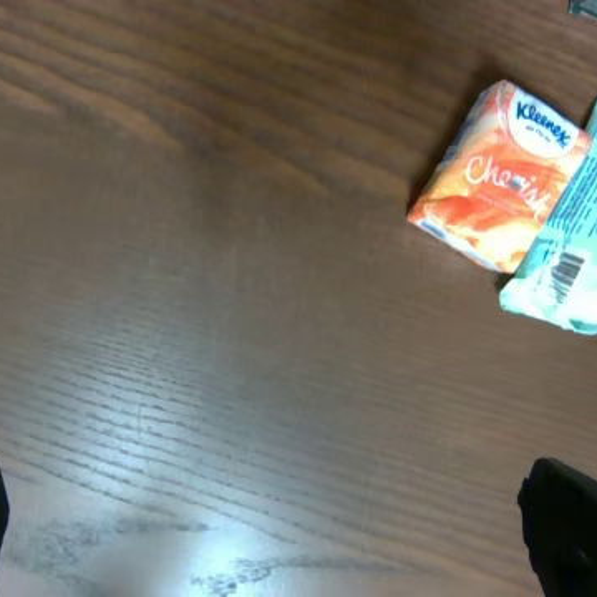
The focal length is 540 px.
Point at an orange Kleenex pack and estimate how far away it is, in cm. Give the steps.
Position in the image: (485, 204)
Endpoints: (457, 248), (545, 105)
Span in pixels = sqrt((545 - 457)^2 + (248 - 105)^2) = 168 px
Physical span ≈ 7.4 cm
Depth = focal length * physical span / span in pixels = 540 * 7.4 / 168 = 23.8 cm
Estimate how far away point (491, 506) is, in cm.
29.1
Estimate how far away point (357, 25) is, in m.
0.260
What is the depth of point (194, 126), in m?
0.259
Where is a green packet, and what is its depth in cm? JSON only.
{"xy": [596, 282], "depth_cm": 24.8}
